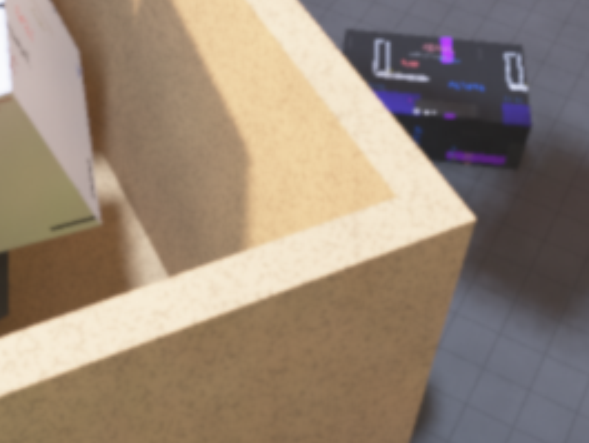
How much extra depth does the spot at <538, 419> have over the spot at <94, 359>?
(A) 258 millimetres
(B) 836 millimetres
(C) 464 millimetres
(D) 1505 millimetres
A
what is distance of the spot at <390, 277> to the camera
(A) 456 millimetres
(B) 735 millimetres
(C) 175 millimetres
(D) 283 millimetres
D
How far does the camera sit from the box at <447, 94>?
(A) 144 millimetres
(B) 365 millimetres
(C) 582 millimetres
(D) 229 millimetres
C
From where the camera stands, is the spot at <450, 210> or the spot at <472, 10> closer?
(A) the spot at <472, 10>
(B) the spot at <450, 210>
B
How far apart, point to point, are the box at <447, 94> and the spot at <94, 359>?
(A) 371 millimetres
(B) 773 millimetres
A
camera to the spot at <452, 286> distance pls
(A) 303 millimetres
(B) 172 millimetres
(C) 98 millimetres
A
